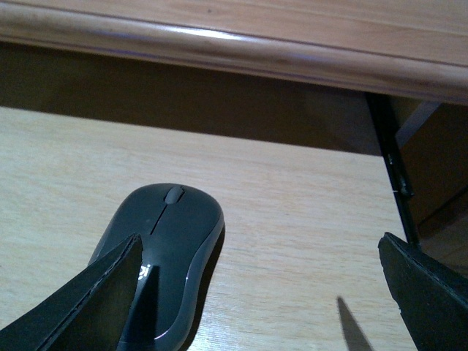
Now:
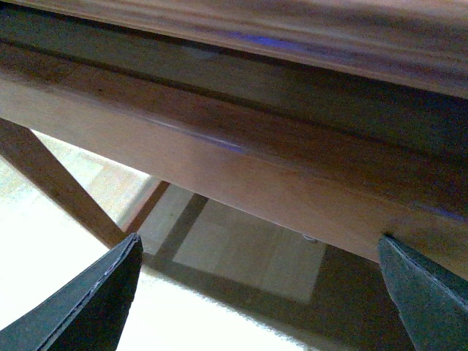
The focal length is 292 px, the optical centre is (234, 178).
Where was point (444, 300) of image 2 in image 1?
on the gripper
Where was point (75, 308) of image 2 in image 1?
on the gripper
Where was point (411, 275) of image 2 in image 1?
on the gripper
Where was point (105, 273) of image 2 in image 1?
on the gripper
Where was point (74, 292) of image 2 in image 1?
on the gripper
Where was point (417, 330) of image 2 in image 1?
on the gripper
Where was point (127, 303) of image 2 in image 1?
on the gripper
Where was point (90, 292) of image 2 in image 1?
on the gripper
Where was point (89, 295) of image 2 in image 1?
on the gripper
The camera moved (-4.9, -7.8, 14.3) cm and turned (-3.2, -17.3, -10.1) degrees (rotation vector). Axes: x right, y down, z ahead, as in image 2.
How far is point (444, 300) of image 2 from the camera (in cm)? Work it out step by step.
Match in image 1: it moves with the camera, so can't triangulate
Depth by eye ≈ 7.2 cm
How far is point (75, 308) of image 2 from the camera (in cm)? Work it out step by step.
Match in image 1: it moves with the camera, so can't triangulate
Depth by eye ≈ 6.5 cm
